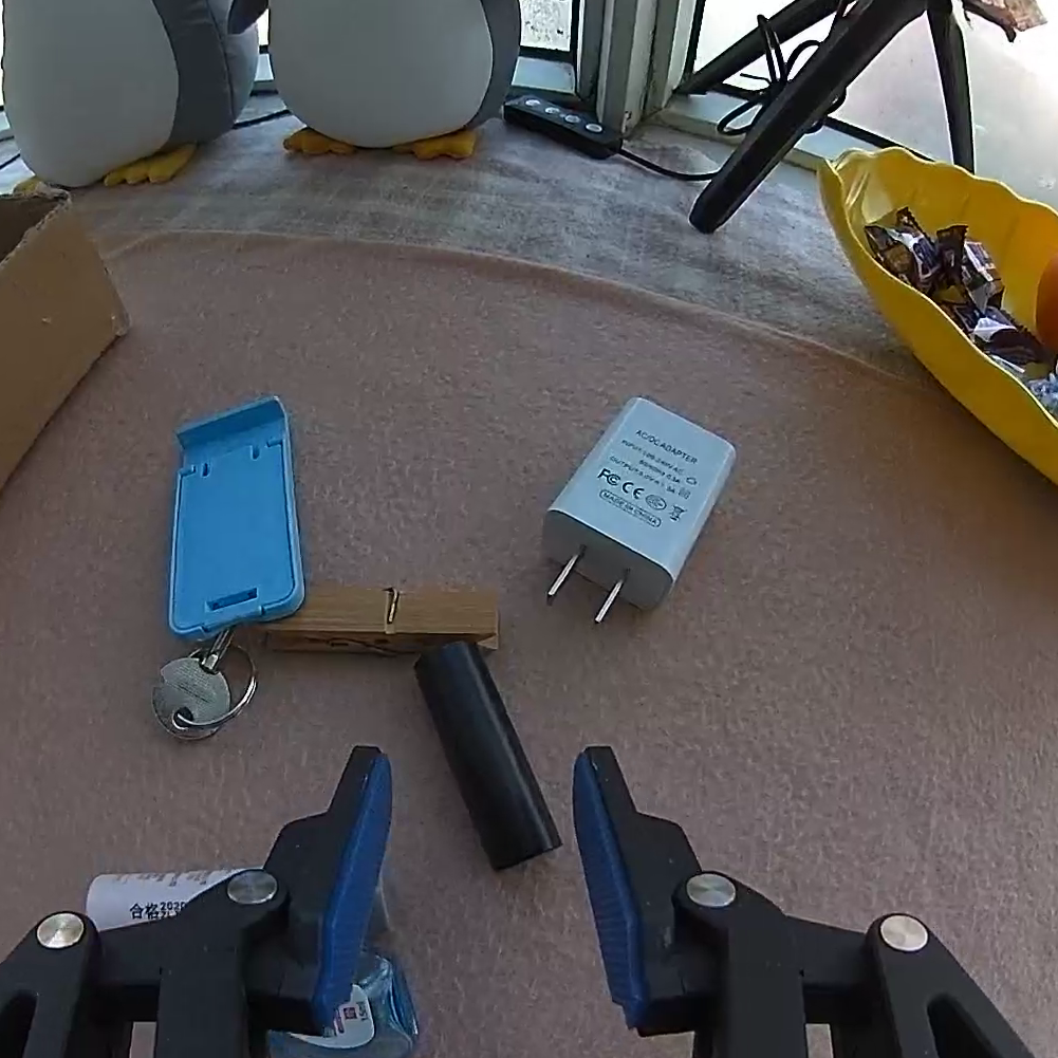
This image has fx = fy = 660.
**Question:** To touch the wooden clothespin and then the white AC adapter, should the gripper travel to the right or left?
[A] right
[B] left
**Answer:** A

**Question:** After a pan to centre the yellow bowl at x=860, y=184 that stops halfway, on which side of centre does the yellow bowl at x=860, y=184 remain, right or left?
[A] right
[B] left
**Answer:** A

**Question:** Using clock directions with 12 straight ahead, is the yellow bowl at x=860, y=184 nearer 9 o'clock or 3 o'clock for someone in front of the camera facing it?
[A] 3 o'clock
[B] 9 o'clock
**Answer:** B

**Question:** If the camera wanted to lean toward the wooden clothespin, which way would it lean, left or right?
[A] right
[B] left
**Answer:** B

